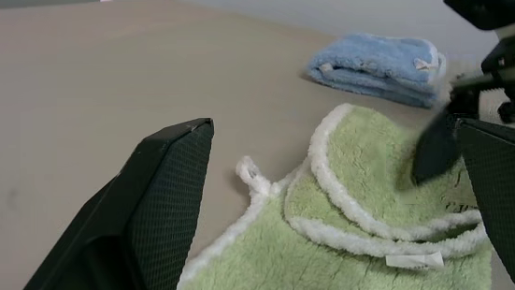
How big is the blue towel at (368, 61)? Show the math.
Physical size ≈ 12.6 cm
Edge pixels: (320, 50), (440, 78)
Apparent size = √((440 - 320)² + (78 - 50)²) = 123 px
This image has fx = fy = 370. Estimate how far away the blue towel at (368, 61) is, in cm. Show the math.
Distance = focal length · physical size / apparent size = 370 · 12.6 / 123 = 37.9 cm
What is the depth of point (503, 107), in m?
0.218
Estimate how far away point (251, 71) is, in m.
0.403
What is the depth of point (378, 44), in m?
0.405
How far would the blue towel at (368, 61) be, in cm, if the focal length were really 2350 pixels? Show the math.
Distance = focal length · physical size / apparent size = 2350 · 12.6 / 123 = 240.7 cm
